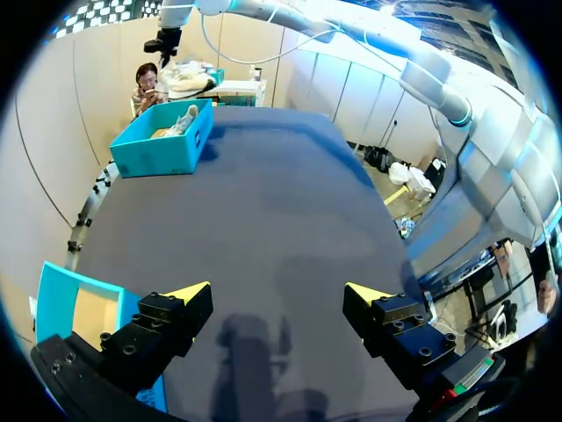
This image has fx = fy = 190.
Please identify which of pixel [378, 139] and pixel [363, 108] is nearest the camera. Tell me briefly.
It's pixel [363, 108].
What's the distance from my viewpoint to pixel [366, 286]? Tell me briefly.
It's roughly 0.38 m from the lens.
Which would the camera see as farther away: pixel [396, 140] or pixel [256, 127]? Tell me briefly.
Pixel [396, 140] is the farther one.
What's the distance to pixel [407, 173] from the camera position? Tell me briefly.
Pixel [407, 173] sits about 2.00 m away.
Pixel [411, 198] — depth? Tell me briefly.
Around 1.97 m.
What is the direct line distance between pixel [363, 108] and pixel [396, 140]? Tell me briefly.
That's roughly 0.70 m.
